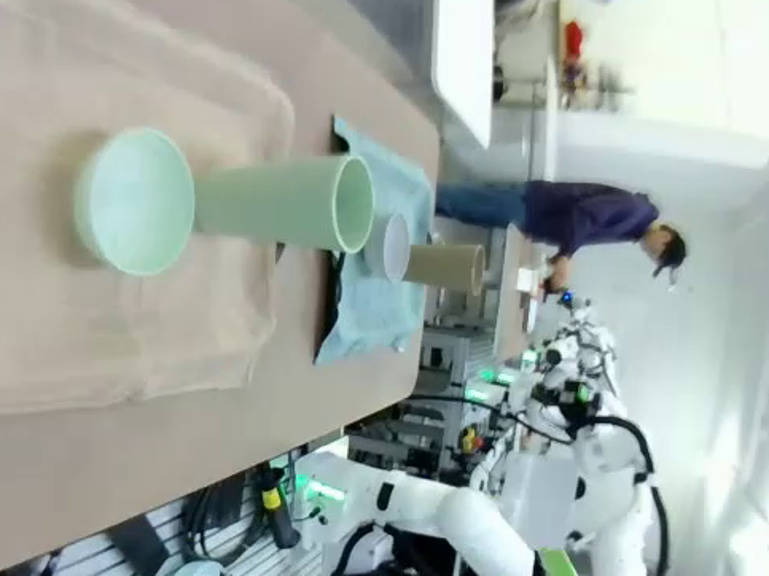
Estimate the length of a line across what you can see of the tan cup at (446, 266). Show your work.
Actual span: about 7.4 cm
Opposite edges: (442, 286), (451, 246)
Apparent span = sqrt((451 - 442)^2 + (286 - 246)^2) = 41 px
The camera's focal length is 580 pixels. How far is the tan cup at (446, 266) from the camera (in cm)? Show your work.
Depth = focal length * actual span / apparent span = 580 * 7.4 / 41 = 104.7 cm
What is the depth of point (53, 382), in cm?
47.0
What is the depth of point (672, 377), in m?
4.548
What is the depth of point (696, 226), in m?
4.275
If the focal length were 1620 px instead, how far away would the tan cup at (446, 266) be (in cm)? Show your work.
Depth = focal length * actual span / apparent span = 1620 * 7.4 / 41 = 292.4 cm
